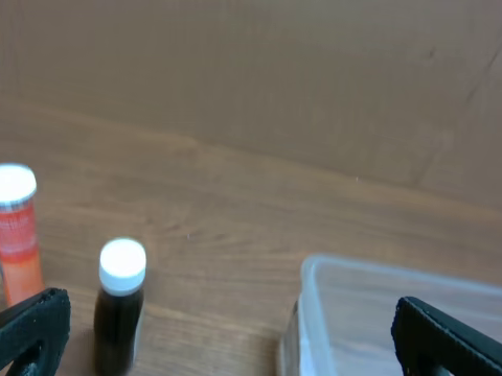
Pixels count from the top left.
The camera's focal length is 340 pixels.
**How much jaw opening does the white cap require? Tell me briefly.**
Around 1.1 inches, I'd say.

